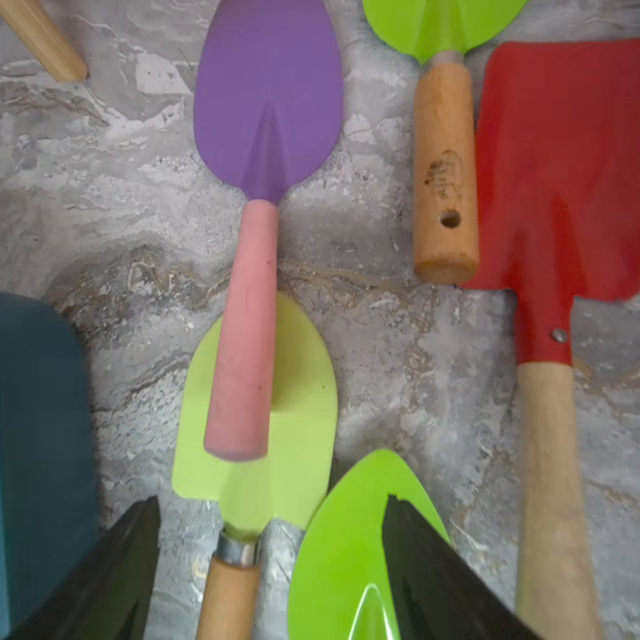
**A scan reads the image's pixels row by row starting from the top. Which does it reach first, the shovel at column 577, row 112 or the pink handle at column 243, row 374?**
the shovel

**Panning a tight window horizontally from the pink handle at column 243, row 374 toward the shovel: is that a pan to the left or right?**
right

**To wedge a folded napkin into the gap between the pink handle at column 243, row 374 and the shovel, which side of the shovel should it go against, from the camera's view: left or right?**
left

